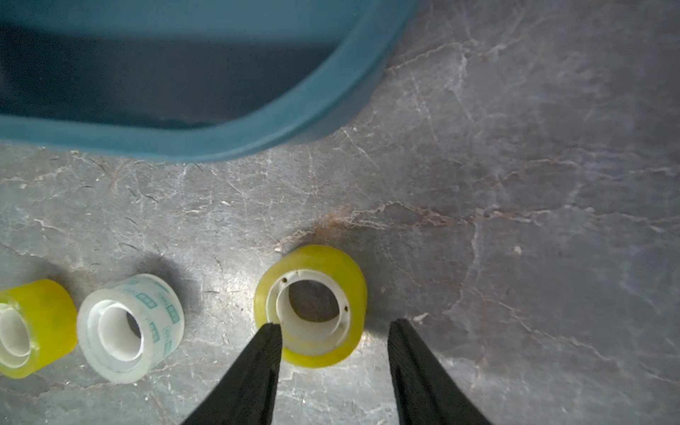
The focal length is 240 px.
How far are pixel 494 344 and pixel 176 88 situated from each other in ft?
0.612

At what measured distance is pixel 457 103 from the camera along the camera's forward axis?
0.325ft

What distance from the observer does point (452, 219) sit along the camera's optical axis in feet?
0.339

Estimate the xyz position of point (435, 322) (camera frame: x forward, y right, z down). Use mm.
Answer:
(108, 46, 49)

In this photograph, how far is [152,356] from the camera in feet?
0.393

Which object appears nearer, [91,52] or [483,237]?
[483,237]

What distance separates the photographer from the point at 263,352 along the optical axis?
76mm

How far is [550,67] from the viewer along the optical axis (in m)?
0.092

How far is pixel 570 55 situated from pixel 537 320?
99 mm

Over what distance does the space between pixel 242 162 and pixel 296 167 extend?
0.028 meters

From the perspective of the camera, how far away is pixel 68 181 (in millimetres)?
143

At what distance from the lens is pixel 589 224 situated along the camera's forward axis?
0.094 metres

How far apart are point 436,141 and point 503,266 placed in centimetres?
5.7

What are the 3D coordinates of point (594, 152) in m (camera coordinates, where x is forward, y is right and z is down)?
(0.092, 0.100, -0.020)

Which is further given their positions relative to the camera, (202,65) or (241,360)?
(202,65)

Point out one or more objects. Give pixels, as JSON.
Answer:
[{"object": "box", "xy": [312, 110]}, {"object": "colourless clear tape roll", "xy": [157, 305]}]

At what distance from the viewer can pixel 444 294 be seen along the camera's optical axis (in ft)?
0.350

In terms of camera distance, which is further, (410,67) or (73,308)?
(73,308)
